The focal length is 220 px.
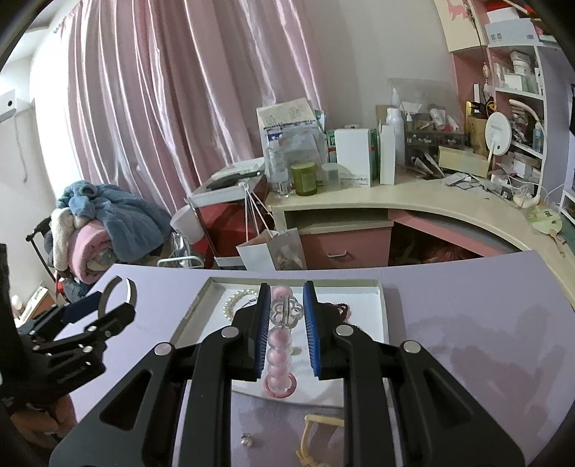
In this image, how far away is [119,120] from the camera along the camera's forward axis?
875mm

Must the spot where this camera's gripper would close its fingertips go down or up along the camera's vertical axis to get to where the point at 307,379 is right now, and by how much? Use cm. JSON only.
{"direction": "down", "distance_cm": 13.9}

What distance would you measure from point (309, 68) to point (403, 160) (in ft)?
1.713

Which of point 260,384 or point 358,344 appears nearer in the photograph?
point 358,344

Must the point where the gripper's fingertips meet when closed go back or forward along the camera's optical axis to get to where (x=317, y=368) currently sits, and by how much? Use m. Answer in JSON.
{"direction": "back", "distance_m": 0.062}

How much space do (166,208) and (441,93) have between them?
5.079 ft

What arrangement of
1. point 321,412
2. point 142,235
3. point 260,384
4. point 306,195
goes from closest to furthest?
point 321,412 < point 260,384 < point 306,195 < point 142,235

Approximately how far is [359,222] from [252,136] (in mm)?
601

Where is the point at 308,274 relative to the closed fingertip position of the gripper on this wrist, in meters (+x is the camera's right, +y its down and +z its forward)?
(0.035, 0.035, 0.252)

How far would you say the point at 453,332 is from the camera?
21.9 cm

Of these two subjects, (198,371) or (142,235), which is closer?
(198,371)

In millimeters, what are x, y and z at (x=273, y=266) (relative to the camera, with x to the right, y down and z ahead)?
(-40, 97, 657)

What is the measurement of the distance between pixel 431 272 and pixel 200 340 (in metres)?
0.396

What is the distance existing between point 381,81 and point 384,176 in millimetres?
489

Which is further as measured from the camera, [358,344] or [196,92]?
[196,92]

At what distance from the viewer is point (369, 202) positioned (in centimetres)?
60.5

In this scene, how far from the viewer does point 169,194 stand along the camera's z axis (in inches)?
42.24

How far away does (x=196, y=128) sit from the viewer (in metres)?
0.898

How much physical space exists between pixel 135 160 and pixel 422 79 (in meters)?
1.556

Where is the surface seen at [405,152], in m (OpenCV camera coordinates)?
(0.472, -0.326, 0.752)

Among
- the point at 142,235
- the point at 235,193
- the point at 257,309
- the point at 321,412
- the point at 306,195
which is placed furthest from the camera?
the point at 142,235

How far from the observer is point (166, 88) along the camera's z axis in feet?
2.390

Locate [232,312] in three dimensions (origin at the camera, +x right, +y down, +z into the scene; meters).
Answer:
(-0.090, 0.129, 0.339)

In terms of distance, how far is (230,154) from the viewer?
3.109 feet

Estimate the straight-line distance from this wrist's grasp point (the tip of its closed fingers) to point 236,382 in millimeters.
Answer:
198

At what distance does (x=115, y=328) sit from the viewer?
0.400 ft

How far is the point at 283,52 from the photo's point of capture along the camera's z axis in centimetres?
71.6
